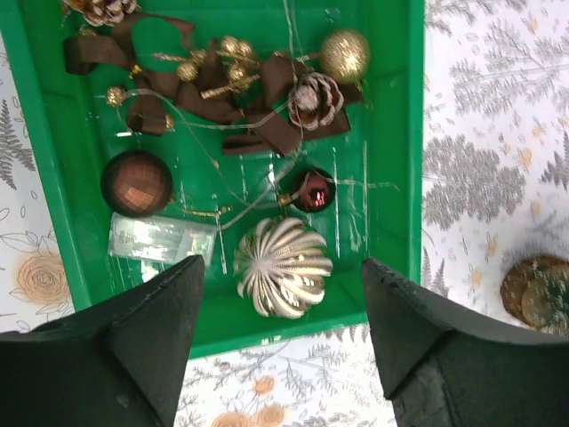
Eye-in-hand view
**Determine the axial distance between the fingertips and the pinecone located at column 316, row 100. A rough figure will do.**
About 141 mm

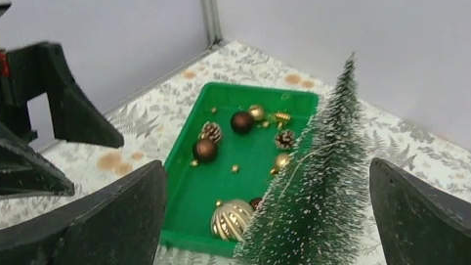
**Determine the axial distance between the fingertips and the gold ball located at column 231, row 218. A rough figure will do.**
About 176 mm

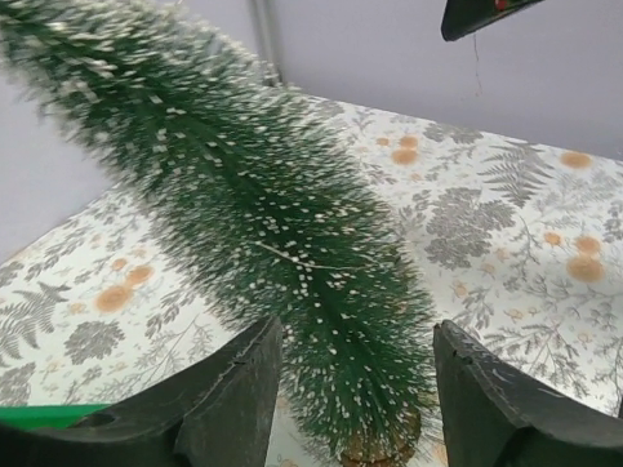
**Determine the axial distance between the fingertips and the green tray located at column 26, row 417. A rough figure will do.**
About 82 mm

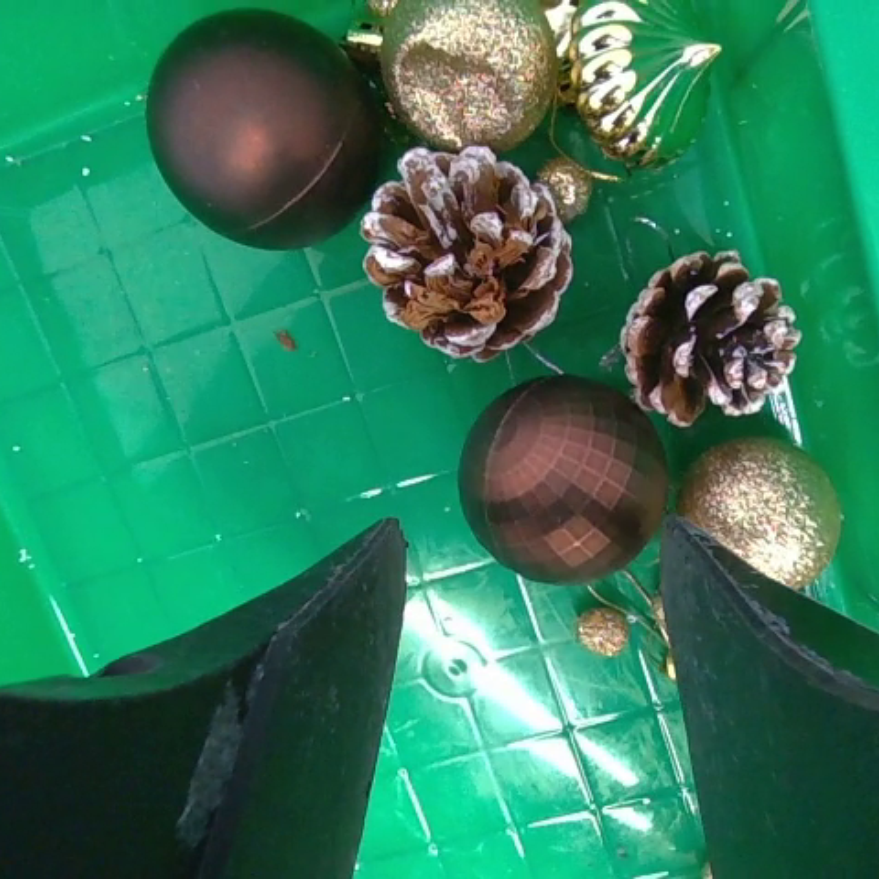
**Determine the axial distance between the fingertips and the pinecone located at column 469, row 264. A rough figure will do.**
About 41 mm

